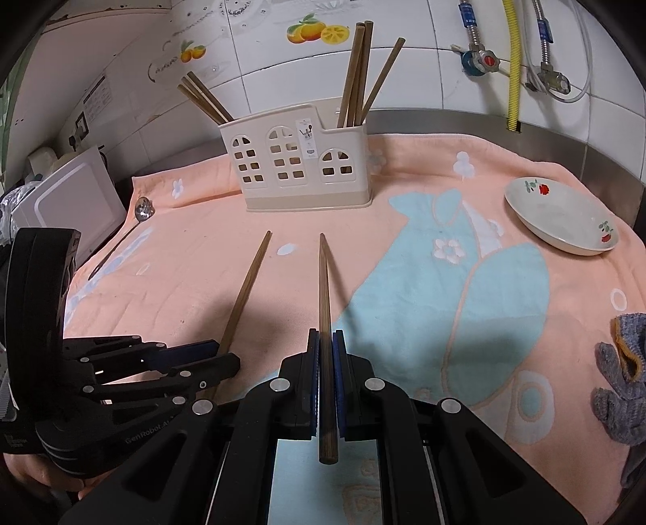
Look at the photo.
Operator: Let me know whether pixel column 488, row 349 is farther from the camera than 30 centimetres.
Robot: no
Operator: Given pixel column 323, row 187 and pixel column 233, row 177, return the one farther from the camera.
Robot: pixel column 233, row 177
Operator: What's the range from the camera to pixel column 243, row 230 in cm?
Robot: approx. 32.4 centimetres
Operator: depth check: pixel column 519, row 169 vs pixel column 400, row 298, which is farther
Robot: pixel column 519, row 169
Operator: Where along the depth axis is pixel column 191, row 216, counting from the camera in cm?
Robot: approx. 41.1 centimetres
